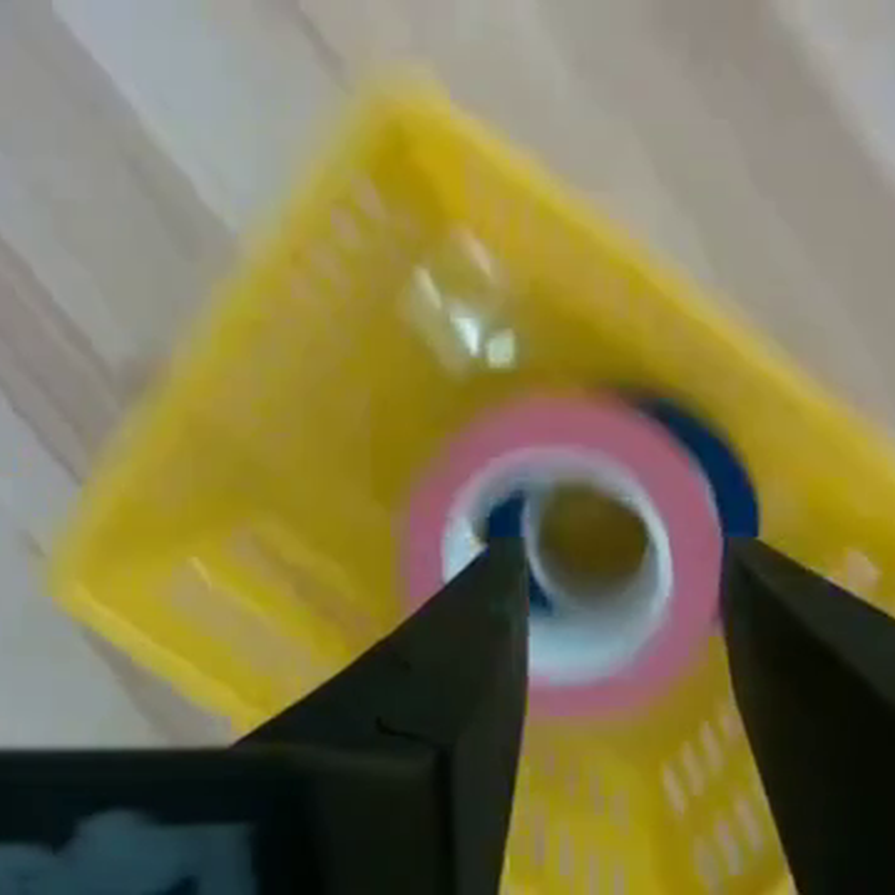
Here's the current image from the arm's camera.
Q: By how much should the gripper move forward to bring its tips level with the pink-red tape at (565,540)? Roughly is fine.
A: 8 cm along the approach axis.
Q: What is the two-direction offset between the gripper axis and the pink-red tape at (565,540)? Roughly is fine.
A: The gripper should go 1 cm left and 4 cm down.
